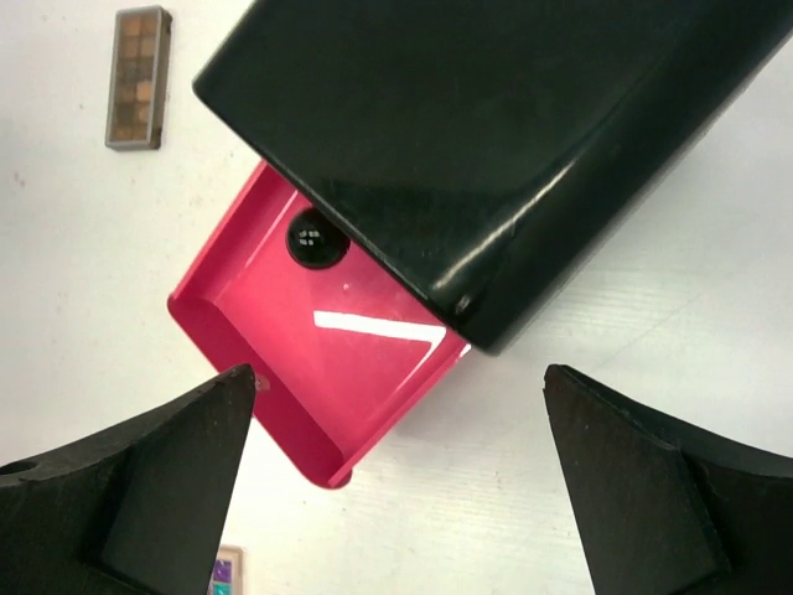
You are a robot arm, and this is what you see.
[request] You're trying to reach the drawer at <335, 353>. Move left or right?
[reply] left
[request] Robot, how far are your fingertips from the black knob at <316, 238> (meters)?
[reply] approx. 0.100 m
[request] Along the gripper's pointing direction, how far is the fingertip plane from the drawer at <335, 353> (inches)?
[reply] approx. 4.4 in
